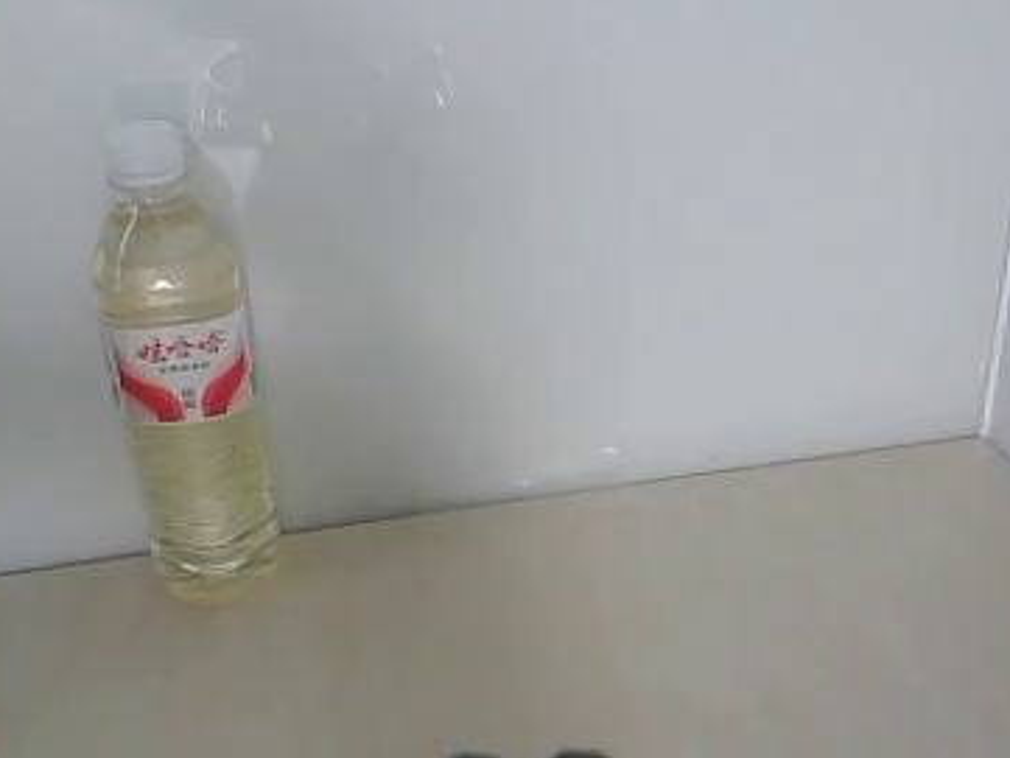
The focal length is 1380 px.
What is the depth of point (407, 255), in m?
0.64
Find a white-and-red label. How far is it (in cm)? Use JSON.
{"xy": [183, 373], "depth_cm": 56.7}
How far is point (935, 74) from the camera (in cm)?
66.1
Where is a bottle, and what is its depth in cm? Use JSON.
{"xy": [169, 283], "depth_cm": 56.1}
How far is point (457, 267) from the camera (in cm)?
65.1
